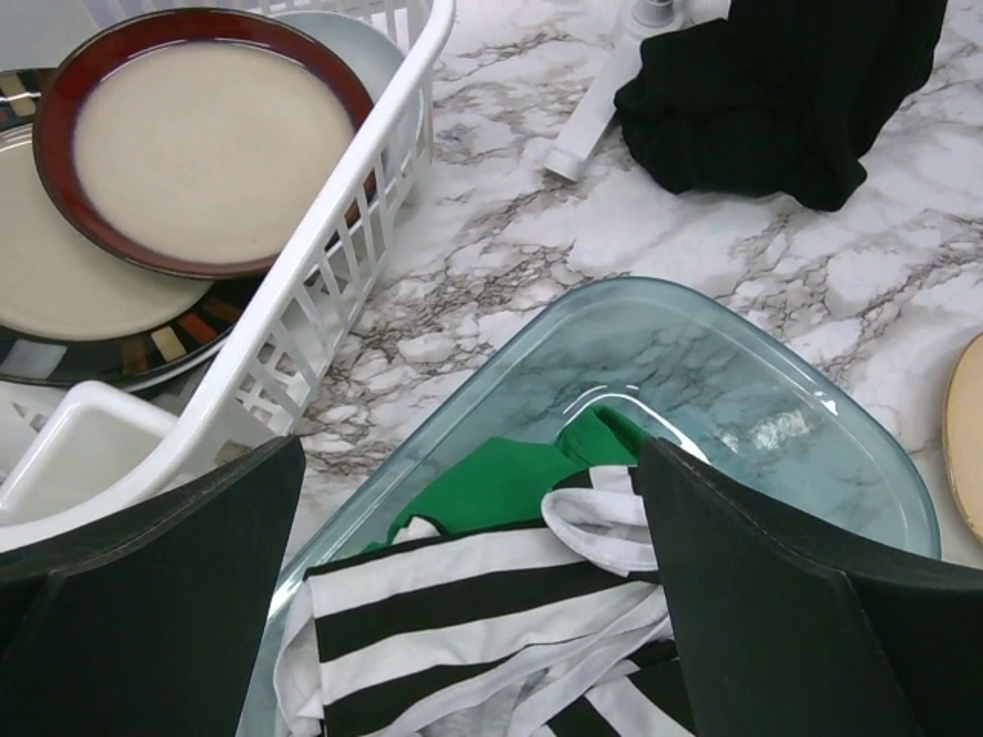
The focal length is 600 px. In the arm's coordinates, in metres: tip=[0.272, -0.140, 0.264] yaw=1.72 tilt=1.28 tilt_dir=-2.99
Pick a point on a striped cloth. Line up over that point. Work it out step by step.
Striped cloth: pixel (493, 630)
Where the gripper would land: (479, 538)
Offset right in the picture ≈ 0.007 m
Offset up in the picture ≈ -0.040 m
Picture right, in the arm's axes = (cos(yaw), sin(yaw)) = (cos(1.72), sin(1.72)) = (-0.149, 0.989)
Picture up, in the arm's axes = (-sin(yaw), cos(yaw)) = (-0.989, -0.149)
Move = offset right · picture right + offset up · picture up = 0.007 · (-0.149, 0.989) + (-0.040) · (-0.989, -0.149) = (0.039, 0.013) m
Goal = tip + move = (0.272, -0.140) + (0.039, 0.013) = (0.311, -0.127) m
Distance to move = √(0.039² + 0.013²) = 0.041 m
Lined up before the move (within 0.02 m)? 0.041 ≥ 0.02, so no
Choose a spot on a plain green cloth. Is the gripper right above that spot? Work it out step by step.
Plain green cloth: pixel (496, 487)
Where the gripper would land: (479, 538)
Offset right in the picture ≈ 0.009 m
Offset up in the picture ≈ 0.031 m
Picture right, in the arm's axes = (cos(yaw), sin(yaw)) = (cos(1.72), sin(1.72)) = (-0.149, 0.989)
Picture up, in the arm's axes = (-sin(yaw), cos(yaw)) = (-0.989, -0.149)
Move = offset right · picture right + offset up · picture up = 0.009 · (-0.149, 0.989) + 0.031 · (-0.989, -0.149) = (-0.032, 0.004) m
Goal = tip + move = (0.272, -0.140) + (-0.032, 0.004) = (0.240, -0.136) m
Distance to move = √((-0.032)² + 0.004²) = 0.032 m
Lined up (within 0.02 m)? 0.032 ≥ 0.02, so no
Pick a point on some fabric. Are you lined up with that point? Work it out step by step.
Fabric: pixel (765, 100)
Where the gripper would land: (479, 538)
Offset right in the picture ≈ 0.202 m
Offset up in the picture ≈ 0.310 m
Picture right, in the arm's axes = (cos(yaw), sin(yaw)) = (cos(1.72), sin(1.72)) = (-0.149, 0.989)
Picture up, in the arm's axes = (-sin(yaw), cos(yaw)) = (-0.989, -0.149)
Move = offset right · picture right + offset up · picture up = 0.202 · (-0.149, 0.989) + 0.310 · (-0.989, -0.149) = (-0.337, 0.154) m
Goal = tip + move = (0.272, -0.140) + (-0.337, 0.154) = (-0.065, 0.014) m
Distance to move = √((-0.337)² + 0.154²) = 0.371 m
Lined up (within 0.02 m)? 0.371 ≥ 0.02, so no
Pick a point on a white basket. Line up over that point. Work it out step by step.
White basket: pixel (261, 383)
Where the gripper would land: (479, 538)
Offset right in the picture ≈ -0.111 m
Offset up in the picture ≈ 0.074 m
Picture right, in the arm's axes = (cos(yaw), sin(yaw)) = (cos(1.72), sin(1.72)) = (-0.149, 0.989)
Picture up, in the arm's axes = (-sin(yaw), cos(yaw)) = (-0.989, -0.149)
Move = offset right · picture right + offset up · picture up = -0.111 · (-0.149, 0.989) + 0.074 · (-0.989, -0.149) = (-0.057, -0.121) m
Goal = tip + move = (0.272, -0.140) + (-0.057, -0.121) = (0.215, -0.261) m
Distance to move = √((-0.057)² + (-0.121)²) = 0.134 m
Lined up before the move (within 0.02 m)? 0.134 ≥ 0.02, so no
